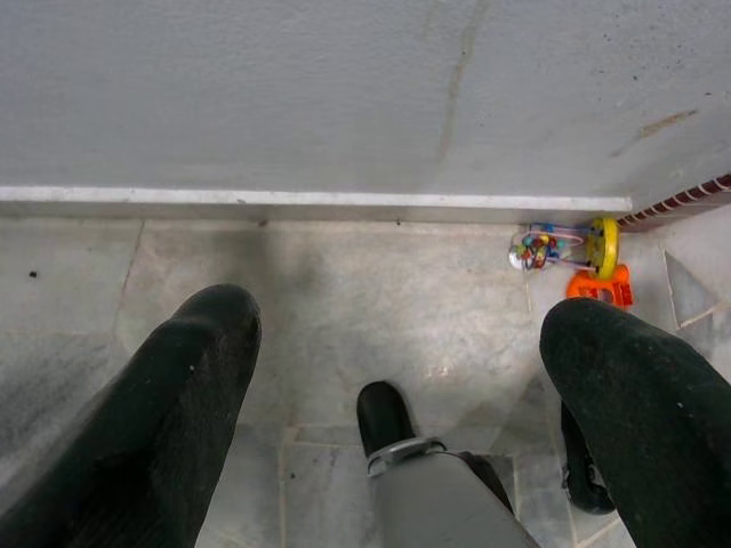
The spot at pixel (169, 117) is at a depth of thirty-nine centimetres.
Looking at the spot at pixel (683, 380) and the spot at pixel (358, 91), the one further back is the spot at pixel (358, 91).
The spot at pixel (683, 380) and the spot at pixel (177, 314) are eight centimetres apart.
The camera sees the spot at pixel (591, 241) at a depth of sixty-five centimetres.
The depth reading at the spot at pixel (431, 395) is sixty-seven centimetres.
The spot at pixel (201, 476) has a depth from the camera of seven centimetres.
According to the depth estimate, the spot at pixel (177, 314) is nine centimetres from the camera.
